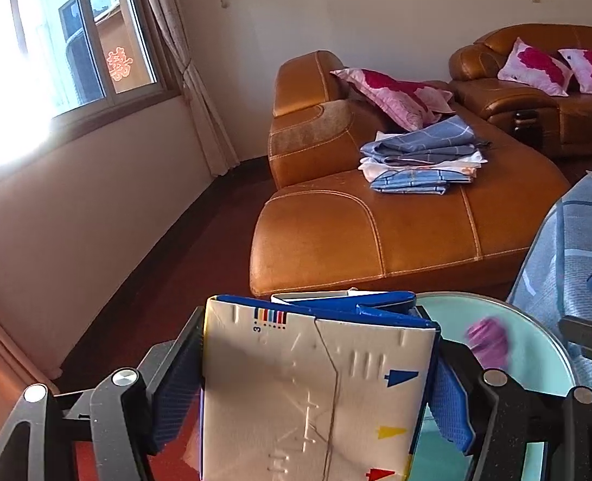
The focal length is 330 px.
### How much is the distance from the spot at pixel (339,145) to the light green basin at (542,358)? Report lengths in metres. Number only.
1.05

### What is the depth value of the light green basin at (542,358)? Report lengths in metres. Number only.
0.19

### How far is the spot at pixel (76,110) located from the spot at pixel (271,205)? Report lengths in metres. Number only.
1.21

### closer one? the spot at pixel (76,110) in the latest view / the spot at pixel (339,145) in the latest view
spot at pixel (339,145) in the latest view

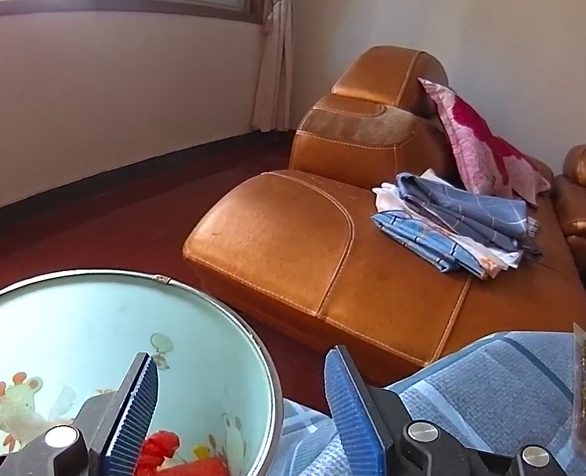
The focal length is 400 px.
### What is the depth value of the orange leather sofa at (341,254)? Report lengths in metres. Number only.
0.84

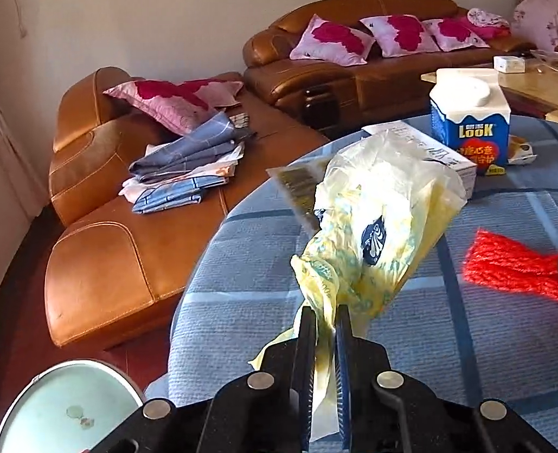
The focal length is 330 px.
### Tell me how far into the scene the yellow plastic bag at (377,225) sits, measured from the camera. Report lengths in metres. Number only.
0.12

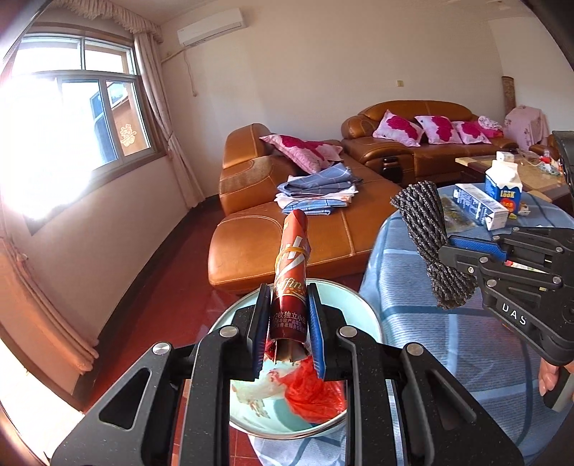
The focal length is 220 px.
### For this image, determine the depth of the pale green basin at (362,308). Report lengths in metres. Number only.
0.25

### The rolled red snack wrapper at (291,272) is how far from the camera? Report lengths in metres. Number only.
0.12

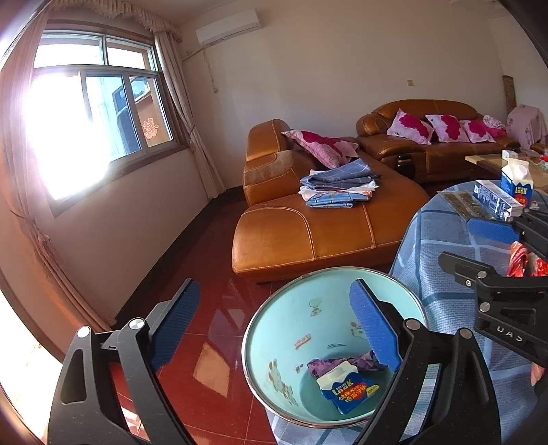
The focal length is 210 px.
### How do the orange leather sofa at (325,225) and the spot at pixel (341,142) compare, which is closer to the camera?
orange leather sofa at (325,225)

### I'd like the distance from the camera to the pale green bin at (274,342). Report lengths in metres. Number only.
0.27

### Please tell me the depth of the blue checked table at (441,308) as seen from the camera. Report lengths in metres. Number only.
0.17

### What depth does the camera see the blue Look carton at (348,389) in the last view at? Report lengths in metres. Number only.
0.25

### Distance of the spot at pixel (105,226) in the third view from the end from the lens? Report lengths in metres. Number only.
0.91

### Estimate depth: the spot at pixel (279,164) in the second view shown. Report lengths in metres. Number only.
2.49

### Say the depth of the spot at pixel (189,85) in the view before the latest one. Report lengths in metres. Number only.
2.04

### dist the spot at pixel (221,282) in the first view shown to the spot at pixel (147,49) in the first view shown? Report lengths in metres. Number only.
1.78

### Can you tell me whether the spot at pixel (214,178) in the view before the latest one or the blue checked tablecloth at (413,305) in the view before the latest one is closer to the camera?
blue checked tablecloth at (413,305) in the view before the latest one

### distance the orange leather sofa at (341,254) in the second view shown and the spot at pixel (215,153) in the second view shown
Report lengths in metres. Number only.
1.75

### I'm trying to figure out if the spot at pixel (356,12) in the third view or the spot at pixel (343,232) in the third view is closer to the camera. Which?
spot at pixel (343,232) in the third view

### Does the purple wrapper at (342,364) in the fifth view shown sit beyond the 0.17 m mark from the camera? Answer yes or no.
yes

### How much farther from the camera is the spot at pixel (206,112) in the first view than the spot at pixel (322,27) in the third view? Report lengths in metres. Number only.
0.41

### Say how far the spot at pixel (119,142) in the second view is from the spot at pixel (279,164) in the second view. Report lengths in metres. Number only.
1.05

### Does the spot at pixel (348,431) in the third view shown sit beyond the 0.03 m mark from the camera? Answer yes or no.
yes

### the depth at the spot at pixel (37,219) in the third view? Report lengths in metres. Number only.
2.15

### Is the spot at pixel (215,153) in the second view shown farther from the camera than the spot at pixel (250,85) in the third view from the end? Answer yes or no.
yes

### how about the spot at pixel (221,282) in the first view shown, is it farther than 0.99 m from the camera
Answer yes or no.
yes

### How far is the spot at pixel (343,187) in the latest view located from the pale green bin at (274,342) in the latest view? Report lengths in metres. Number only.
0.84

